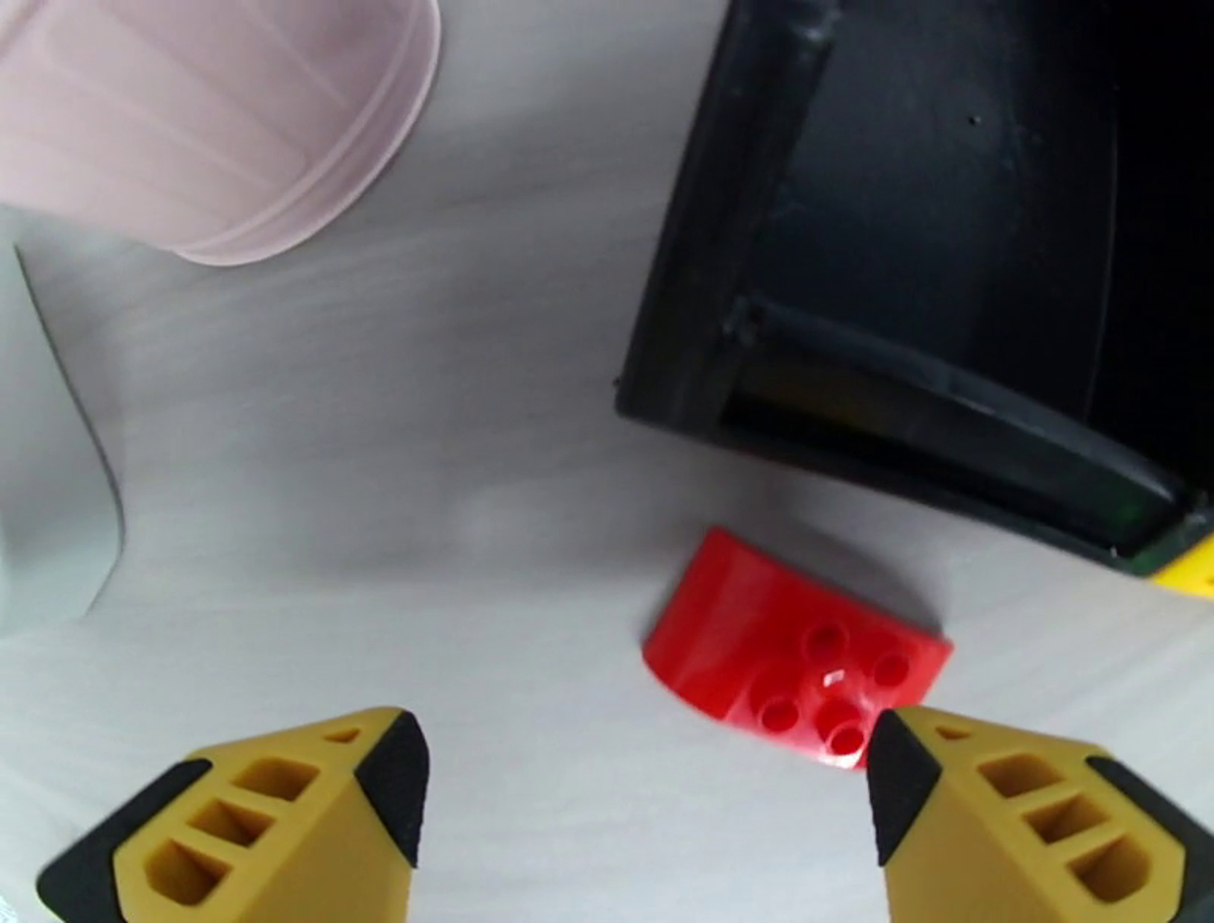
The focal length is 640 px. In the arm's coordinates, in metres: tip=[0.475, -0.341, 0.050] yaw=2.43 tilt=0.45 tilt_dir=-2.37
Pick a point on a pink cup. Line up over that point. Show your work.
Pink cup: at (228, 108)
Spot straight below the gripper: (628, 675)
Offset right in the image ≈ -0.063 m
Offset up in the image ≈ 0.099 m
Image right, in the arm's axes = (cos(yaw), sin(yaw)) = (cos(2.43), sin(2.43)) = (-0.757, 0.653)
Image up, in the arm's axes = (-sin(yaw), cos(yaw)) = (-0.653, -0.757)
Move = offset right × image right + offset up × image up = -0.063 × (-0.757, 0.653) + 0.099 × (-0.653, -0.757) = (-0.017, -0.116) m
Target = tip + move = (0.475, -0.341) + (-0.017, -0.116) = (0.458, -0.457) m
Distance to move = √((-0.017)² + (-0.116)²) = 0.117 m
Lined up before the move (within 0.02 m)? 0.117 ≥ 0.02, so no
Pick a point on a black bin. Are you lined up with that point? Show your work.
Black bin: at (943, 228)
Spot straight below the gripper: (628, 675)
Offset right in the image ≈ 0.065 m
Offset up in the image ≈ 0.094 m
Image right, in the arm's axes = (cos(yaw), sin(yaw)) = (cos(2.43), sin(2.43)) = (-0.757, 0.653)
Image up, in the arm's axes = (-sin(yaw), cos(yaw)) = (-0.653, -0.757)
Move = offset right × image right + offset up × image up = 0.065 × (-0.757, 0.653) + 0.094 × (-0.653, -0.757) = (-0.111, -0.029) m
Target = tip + move = (0.475, -0.341) + (-0.111, -0.029) = (0.364, -0.370) m
Distance to move = √((-0.111)² + (-0.029)²) = 0.115 m
Lined up (within 0.02 m)? 0.115 ≥ 0.02, so no
